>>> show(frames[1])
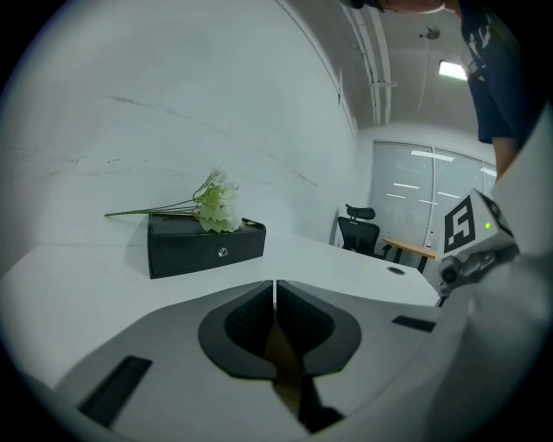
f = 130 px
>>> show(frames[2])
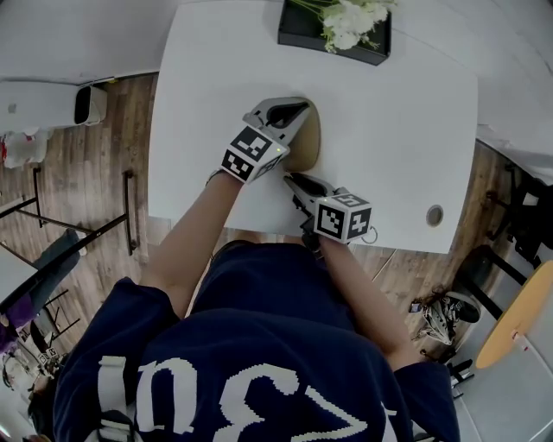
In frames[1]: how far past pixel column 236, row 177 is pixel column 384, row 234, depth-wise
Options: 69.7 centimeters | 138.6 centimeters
138.6 centimeters
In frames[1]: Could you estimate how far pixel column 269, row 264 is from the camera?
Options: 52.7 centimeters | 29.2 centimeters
29.2 centimeters
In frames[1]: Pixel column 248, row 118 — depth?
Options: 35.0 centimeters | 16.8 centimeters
35.0 centimeters
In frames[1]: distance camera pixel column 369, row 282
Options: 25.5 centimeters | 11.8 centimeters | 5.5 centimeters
25.5 centimeters
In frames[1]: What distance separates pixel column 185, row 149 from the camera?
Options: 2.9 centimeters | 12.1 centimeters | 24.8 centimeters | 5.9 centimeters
24.8 centimeters
